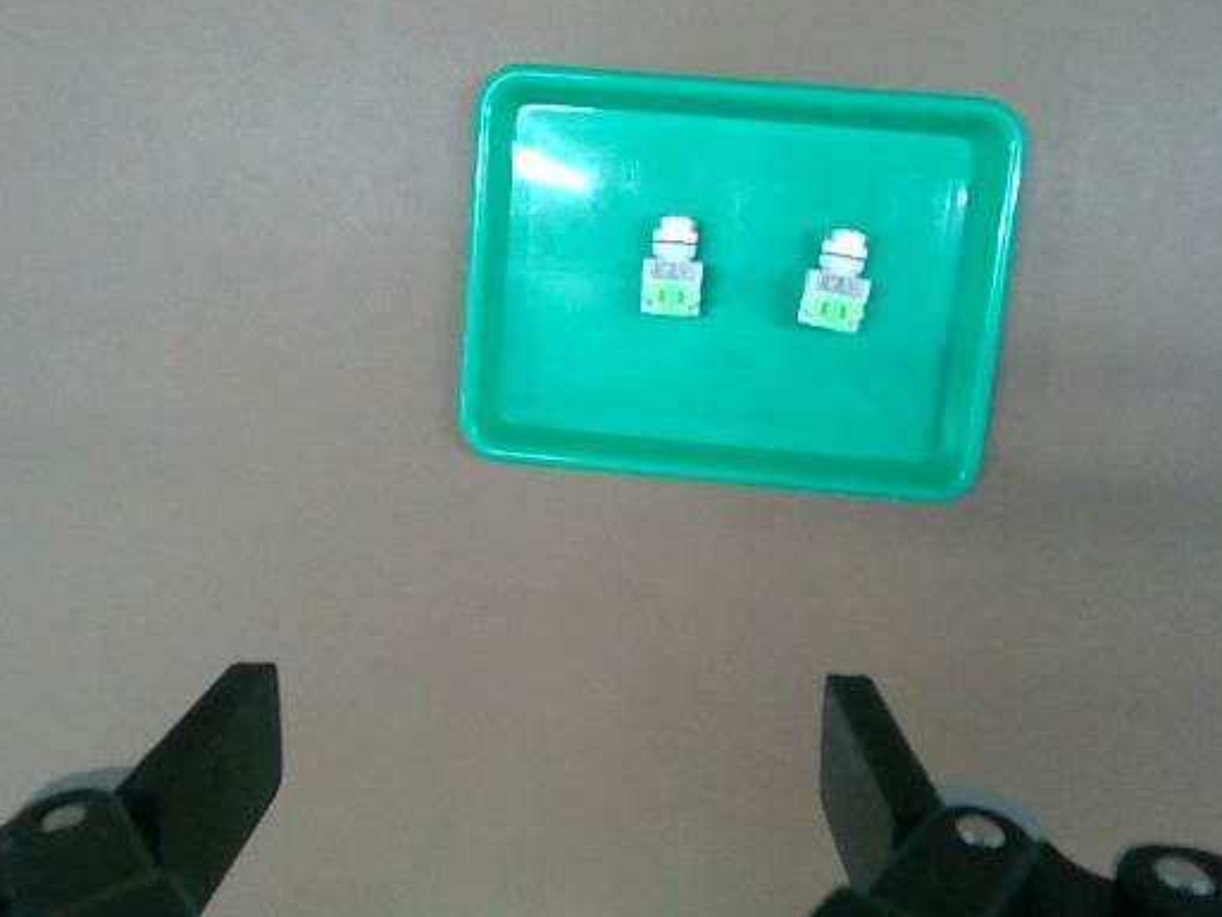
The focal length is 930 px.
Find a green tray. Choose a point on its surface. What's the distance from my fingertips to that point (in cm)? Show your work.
Where the fingertips would meet: at (552, 728), depth ≈ 16.4 cm
Green tray: at (742, 394), depth ≈ 61.6 cm
Ahead = object depth - fingertip depth = 61.6 - 16.4 = 45.2 cm
Right of the fingertips ≈ 9.8 cm
Down from the fingertips ≈ -5.2 cm
Straight-line distance = √(ahead² + right² + down²) = √(45.2² + 9.8² + (-5.2)²) = 46.5 cm
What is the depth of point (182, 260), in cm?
62.8
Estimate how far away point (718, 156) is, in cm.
59.3
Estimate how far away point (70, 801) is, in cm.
10.8
